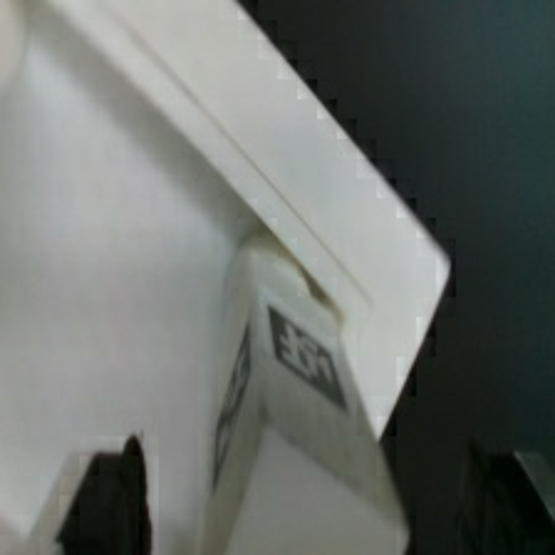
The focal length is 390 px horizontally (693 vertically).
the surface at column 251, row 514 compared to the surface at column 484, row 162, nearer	the surface at column 251, row 514
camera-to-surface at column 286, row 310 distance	110 mm
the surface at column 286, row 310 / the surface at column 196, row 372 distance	67 mm
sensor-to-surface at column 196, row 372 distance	163 mm
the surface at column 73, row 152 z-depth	143 mm
